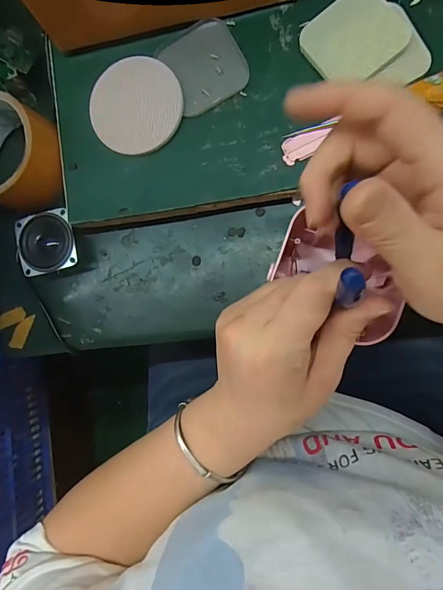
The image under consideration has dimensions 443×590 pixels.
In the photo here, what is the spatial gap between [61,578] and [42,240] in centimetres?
25.6

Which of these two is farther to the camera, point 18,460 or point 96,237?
point 18,460

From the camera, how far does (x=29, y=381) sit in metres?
0.85

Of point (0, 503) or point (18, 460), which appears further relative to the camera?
point (18, 460)

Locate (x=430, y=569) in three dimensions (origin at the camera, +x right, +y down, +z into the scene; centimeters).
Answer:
(10.7, 14.1, 18.9)

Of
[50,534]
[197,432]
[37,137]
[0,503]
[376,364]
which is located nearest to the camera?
[197,432]

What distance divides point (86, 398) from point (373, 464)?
0.87 m

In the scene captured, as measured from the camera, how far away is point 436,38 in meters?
0.28

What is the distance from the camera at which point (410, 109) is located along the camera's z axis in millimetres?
150

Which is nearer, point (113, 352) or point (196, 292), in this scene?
point (196, 292)

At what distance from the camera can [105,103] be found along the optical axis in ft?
1.00

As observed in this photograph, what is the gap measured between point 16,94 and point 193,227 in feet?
0.67

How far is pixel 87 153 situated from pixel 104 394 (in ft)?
2.75

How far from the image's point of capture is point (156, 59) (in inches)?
11.55

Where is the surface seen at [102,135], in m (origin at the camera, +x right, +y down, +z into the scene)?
(-0.099, -0.133, 0.306)

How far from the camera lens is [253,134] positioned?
0.966ft

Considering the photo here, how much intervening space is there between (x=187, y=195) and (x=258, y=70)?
4.50 inches

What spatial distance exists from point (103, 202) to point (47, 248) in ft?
0.23

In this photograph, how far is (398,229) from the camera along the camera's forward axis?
0.15 metres

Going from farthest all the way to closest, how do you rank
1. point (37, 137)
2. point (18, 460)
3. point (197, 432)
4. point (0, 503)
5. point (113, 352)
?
point (113, 352) > point (18, 460) > point (0, 503) > point (37, 137) > point (197, 432)

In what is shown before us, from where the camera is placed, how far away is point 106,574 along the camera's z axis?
25.5cm

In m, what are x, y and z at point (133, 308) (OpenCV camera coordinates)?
(-0.079, 0.013, 0.329)

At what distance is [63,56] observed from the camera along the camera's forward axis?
316 mm
